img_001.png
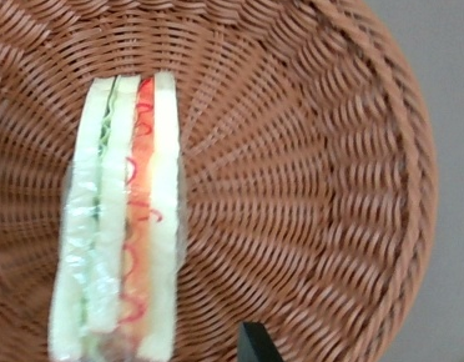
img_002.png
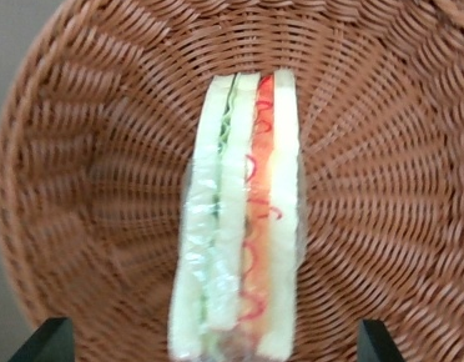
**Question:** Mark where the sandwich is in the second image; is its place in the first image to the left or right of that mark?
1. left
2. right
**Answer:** 1.

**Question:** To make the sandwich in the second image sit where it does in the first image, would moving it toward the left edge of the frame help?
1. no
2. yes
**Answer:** 2.

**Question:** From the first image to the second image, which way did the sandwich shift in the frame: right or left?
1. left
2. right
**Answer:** 2.

